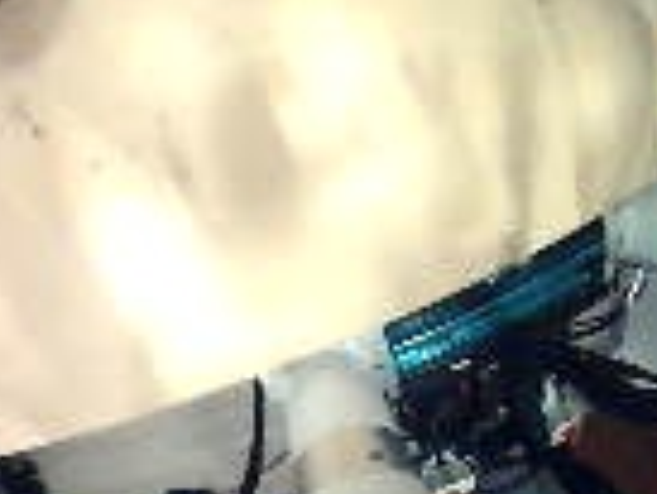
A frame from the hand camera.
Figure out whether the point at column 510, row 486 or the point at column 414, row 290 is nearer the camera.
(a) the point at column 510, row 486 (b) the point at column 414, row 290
(b)
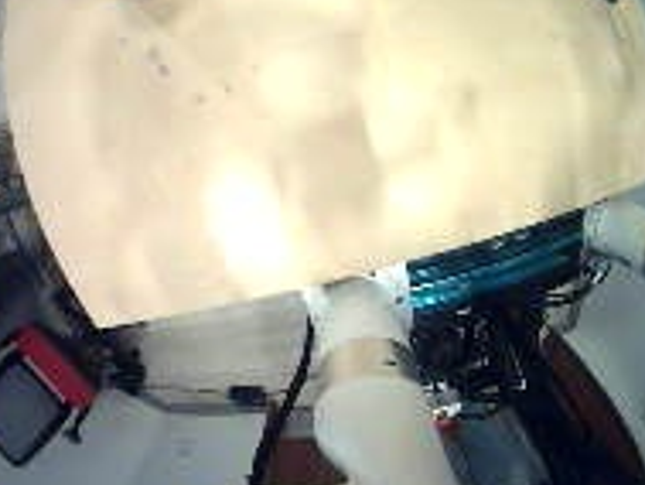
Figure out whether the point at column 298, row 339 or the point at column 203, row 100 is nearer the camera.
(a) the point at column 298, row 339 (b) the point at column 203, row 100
(b)
